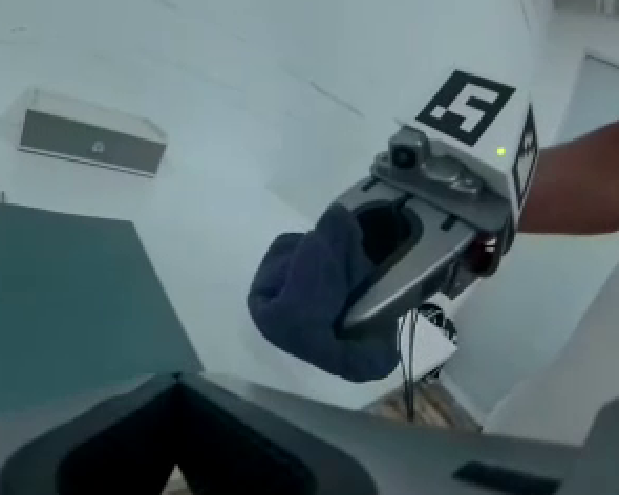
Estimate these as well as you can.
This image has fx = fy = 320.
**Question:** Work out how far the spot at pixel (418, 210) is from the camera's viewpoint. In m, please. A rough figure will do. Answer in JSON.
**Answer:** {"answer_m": 0.22}

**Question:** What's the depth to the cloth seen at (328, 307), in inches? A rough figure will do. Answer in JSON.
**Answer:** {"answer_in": 7}

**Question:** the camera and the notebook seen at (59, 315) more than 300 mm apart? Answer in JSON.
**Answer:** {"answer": false}

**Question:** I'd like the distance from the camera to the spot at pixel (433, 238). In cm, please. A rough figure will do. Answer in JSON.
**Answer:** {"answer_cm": 21}

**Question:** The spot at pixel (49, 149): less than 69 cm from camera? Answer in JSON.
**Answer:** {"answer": true}

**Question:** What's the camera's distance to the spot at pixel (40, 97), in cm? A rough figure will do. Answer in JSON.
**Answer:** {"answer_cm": 34}

